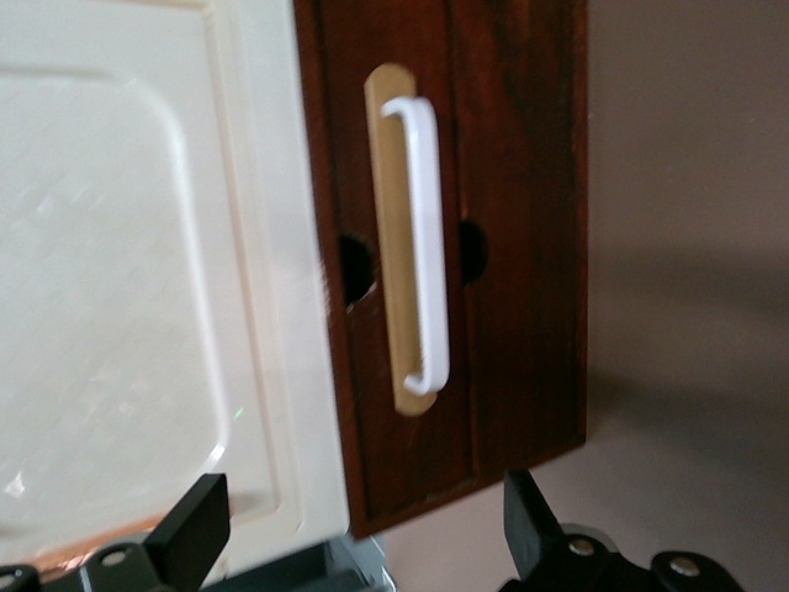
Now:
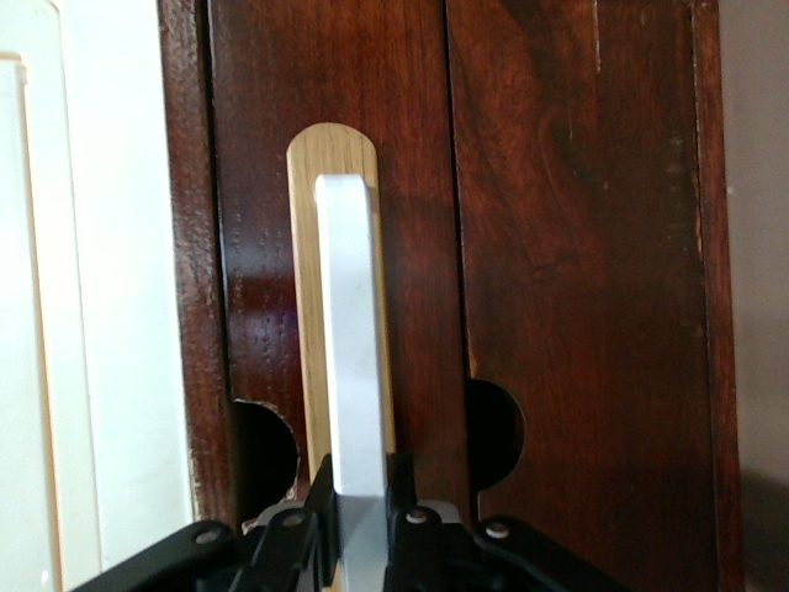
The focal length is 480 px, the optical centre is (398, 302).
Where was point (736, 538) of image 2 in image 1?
[585, 306]
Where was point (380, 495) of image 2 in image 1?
[438, 272]
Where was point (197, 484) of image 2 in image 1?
[325, 284]
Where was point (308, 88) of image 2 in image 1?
[376, 40]
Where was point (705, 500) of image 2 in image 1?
[572, 286]
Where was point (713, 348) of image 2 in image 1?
[578, 204]
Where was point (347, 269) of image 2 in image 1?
[419, 151]
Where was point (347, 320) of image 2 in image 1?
[420, 179]
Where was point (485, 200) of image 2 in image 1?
[470, 116]
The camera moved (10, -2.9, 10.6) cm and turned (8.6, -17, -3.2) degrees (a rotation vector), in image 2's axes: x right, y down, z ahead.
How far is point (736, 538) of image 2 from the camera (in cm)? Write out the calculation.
Match in image 1: (585, 306)
Lens distortion: small
Corrected for the turn = (585, 306) rotated by (-8.6, 17, 3.2) degrees = (779, 404)
Disparity in y = 404 - 538 = -134 px
Pixels from centre = 404 - 302 = 102 px
Depth = (focal length * move down - pixels from centre * move ahead) / disparity = (480 * (-2.9) - 102 * 10.6) / (-134) = (-1392 - 1081.2) / (-134) = -2473.2 / (-134) = 18.5 cm
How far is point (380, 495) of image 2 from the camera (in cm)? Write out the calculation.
Match in image 1: (438, 272)
Lens distortion: small
Corrected for the turn = (438, 272) rotated by (-8.6, 17, 3.2) degrees = (590, 352)
Disparity in x = 590 - 380 = 210 px
Pixels from centre = 590 - 398 = 192 px
Depth = (focal length * move right - pixels from centre * move ahead) / disparity = (480 * 10 - 192 * 10.6) / 210 = (4800 - 2035.2) / 210 = 2764.8 / 210 = 13.2 cm
